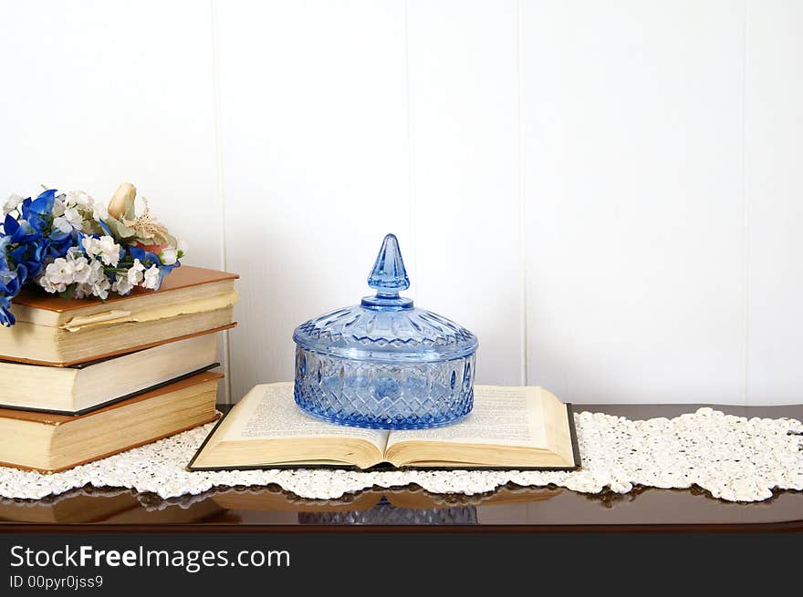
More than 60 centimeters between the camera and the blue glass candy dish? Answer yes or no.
Yes.
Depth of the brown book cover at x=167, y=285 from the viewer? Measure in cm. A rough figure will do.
109 centimeters.
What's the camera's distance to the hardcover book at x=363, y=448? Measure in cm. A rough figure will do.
101 centimeters.
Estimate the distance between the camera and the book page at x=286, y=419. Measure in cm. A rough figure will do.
107 centimeters.
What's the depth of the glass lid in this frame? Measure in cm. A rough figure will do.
108 centimeters.
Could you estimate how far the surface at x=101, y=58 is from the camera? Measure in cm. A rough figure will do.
124 centimeters.
